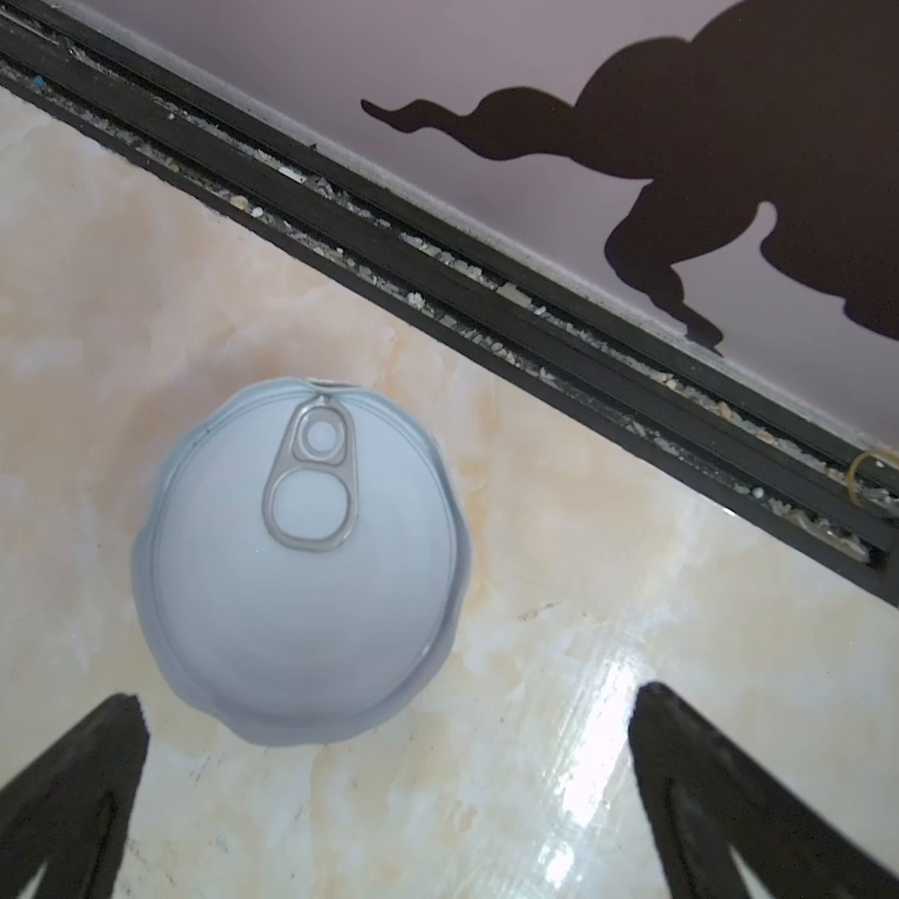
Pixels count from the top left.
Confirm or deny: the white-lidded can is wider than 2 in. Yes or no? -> Yes
